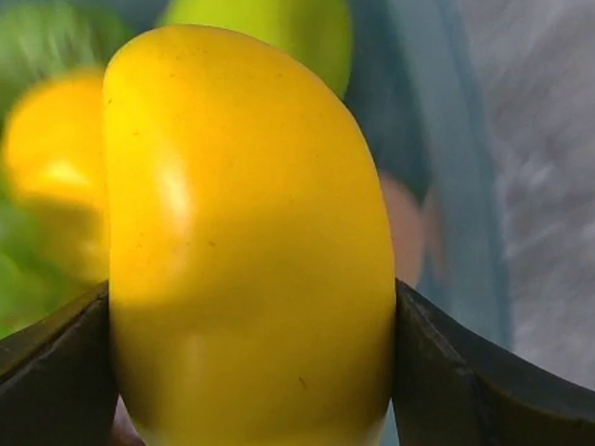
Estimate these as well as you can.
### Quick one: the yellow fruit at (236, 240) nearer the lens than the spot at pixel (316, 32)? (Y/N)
Y

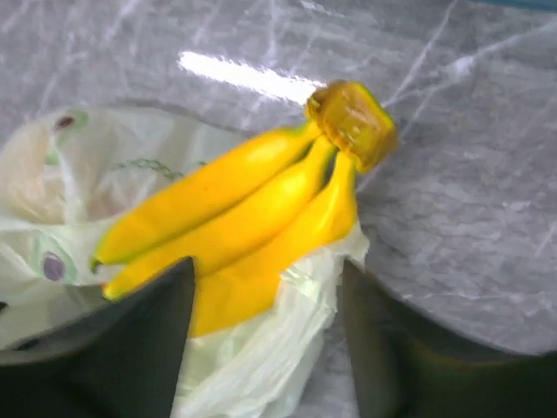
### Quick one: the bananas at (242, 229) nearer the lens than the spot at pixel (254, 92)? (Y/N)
Y

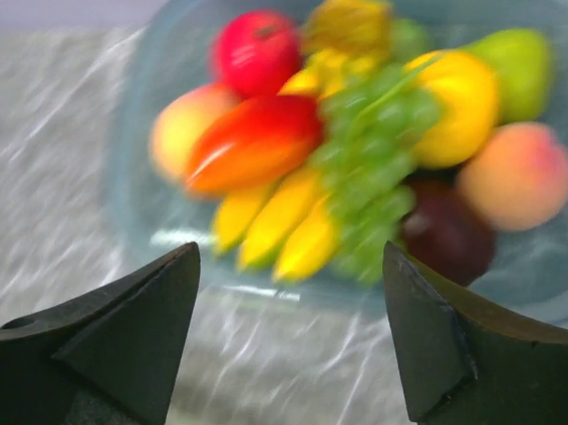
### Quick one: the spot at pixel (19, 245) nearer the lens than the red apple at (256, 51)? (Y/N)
N

